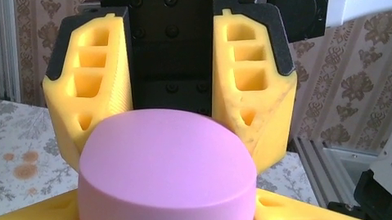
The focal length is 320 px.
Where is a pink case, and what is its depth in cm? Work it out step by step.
Location: (169, 183)
Opposite edges: (78, 194), (256, 194)
Size in pixels = 256 - 78 = 178 px
Actual size: about 3.7 cm
Distance from the camera = focal length * actual size / size in pixels = 320 * 3.7 / 178 = 6.7 cm
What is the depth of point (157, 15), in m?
0.149
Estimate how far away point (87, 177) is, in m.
0.065
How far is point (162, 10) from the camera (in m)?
0.148
